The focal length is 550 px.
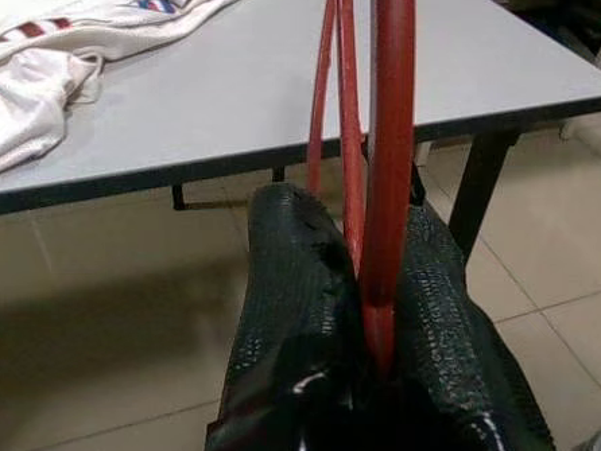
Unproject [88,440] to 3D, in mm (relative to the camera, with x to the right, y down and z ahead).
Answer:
(-339, 343, 909)

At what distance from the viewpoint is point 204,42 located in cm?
43.8

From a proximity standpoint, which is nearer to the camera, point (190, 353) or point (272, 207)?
point (272, 207)

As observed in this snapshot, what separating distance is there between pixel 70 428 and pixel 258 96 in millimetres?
763

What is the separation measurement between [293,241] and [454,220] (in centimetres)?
51.0

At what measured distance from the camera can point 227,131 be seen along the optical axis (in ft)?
1.144

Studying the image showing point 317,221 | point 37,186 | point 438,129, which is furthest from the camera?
point 438,129

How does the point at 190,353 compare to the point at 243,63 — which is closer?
the point at 243,63

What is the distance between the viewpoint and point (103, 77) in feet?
1.274

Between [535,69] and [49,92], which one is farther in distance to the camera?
[535,69]

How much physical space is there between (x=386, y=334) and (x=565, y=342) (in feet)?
3.886

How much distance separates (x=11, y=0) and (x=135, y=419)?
698 mm

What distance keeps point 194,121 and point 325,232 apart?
0.301 meters

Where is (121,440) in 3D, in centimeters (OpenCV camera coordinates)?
(-28.6, 34.3, 91.0)

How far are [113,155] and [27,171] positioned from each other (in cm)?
4.7

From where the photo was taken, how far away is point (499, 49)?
46.9cm

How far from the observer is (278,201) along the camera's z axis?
79mm

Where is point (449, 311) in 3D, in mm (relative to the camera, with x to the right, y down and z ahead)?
(16, 9, 61)

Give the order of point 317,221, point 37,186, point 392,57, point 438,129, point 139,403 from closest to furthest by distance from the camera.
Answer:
1. point 392,57
2. point 317,221
3. point 37,186
4. point 438,129
5. point 139,403

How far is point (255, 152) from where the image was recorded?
0.334 m

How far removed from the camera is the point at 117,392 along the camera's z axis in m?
0.963

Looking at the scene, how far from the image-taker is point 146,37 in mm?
409

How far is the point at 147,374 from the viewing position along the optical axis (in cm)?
98.9
